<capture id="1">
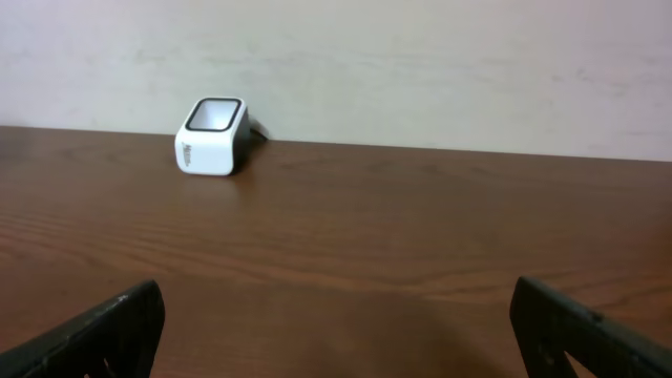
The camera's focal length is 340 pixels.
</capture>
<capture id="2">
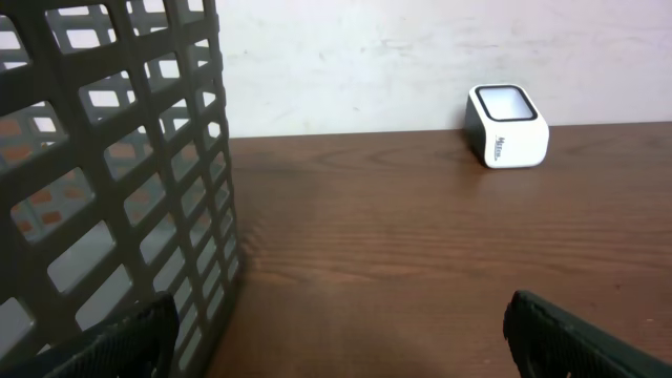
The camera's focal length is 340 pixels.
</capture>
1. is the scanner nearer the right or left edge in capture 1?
left
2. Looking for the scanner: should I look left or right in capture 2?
right
